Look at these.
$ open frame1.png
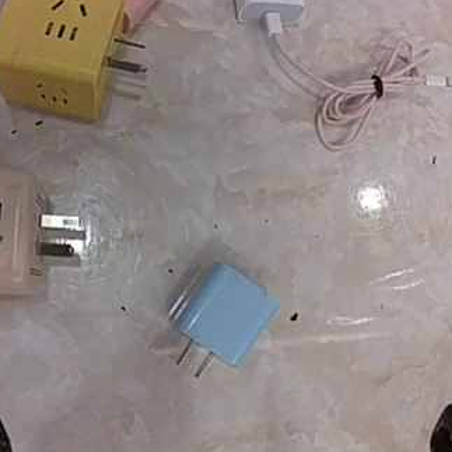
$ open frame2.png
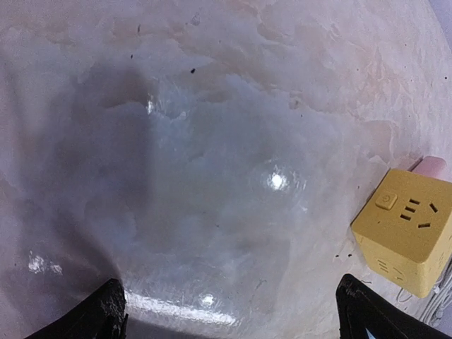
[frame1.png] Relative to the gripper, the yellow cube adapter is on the left.
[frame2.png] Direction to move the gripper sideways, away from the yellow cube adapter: left.
